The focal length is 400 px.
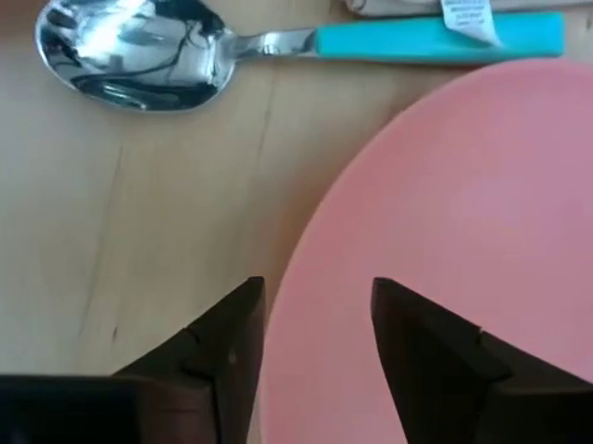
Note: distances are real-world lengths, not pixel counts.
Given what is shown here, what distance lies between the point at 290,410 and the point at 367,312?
0.163 feet

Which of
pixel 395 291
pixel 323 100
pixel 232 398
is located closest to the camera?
pixel 232 398

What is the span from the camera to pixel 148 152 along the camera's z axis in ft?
0.437

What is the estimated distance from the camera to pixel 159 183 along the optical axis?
0.136 metres

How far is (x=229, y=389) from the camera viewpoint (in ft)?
0.216

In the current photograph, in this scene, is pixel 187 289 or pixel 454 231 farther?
pixel 454 231

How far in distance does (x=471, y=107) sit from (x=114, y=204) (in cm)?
14.2

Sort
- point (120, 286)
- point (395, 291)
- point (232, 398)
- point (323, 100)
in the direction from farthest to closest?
1. point (323, 100)
2. point (120, 286)
3. point (395, 291)
4. point (232, 398)

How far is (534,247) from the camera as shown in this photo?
0.676ft

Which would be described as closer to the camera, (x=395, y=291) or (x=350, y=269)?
(x=395, y=291)

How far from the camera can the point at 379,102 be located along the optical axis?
166mm

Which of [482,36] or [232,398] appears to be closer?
[232,398]

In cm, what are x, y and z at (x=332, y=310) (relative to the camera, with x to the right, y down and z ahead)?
(1.4, 3.5, 16.0)

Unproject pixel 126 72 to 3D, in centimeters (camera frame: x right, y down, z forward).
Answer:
(-5.1, -4.5, 11.6)

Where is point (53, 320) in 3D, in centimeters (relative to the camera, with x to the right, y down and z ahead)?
(-8.2, 3.3, 12.8)

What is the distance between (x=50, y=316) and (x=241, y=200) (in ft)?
0.252

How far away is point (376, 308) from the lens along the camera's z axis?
10.0 cm

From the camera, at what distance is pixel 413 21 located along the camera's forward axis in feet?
0.502

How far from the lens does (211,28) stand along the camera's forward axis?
12.9cm

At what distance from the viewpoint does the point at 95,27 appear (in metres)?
0.111

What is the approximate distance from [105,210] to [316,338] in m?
0.091

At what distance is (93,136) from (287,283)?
82mm

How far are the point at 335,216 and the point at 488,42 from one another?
3.81 inches
